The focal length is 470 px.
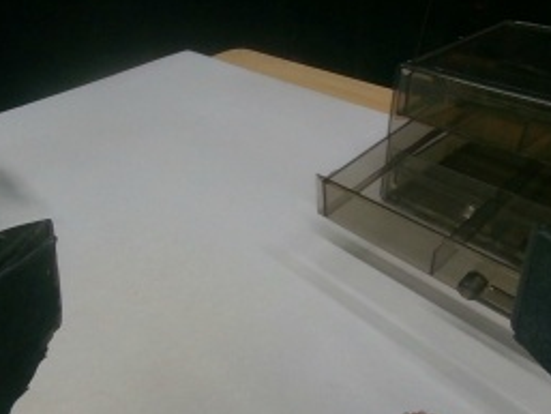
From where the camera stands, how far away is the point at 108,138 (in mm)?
459

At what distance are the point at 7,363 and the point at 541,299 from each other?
88 millimetres

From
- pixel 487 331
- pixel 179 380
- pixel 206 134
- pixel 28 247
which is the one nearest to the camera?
pixel 28 247

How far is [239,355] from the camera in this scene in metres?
0.248

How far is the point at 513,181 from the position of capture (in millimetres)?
276

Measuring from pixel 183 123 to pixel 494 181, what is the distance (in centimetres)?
30.5

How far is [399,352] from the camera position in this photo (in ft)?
0.814

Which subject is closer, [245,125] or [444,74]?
[444,74]

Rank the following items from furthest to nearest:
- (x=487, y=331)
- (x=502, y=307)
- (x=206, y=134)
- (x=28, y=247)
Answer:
(x=206, y=134)
(x=487, y=331)
(x=502, y=307)
(x=28, y=247)

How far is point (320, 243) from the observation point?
12.62 inches

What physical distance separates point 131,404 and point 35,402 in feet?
0.165

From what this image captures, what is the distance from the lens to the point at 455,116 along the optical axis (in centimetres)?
28.4

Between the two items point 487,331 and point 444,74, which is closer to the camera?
point 487,331

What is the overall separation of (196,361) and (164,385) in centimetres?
2.1

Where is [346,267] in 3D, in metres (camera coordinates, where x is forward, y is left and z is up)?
(0.302, -0.044, -0.038)

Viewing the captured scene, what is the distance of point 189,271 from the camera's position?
30.0 centimetres

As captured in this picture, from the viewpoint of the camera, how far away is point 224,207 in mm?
357

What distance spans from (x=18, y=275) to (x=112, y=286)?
23.2 centimetres

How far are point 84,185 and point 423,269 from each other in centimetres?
28.2

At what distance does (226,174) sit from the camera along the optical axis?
0.395m

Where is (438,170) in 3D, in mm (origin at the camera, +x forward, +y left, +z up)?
(306, -103, 23)

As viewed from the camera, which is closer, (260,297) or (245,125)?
(260,297)

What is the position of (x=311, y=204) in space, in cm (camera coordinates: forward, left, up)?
(35.8, -2.7, 0.2)
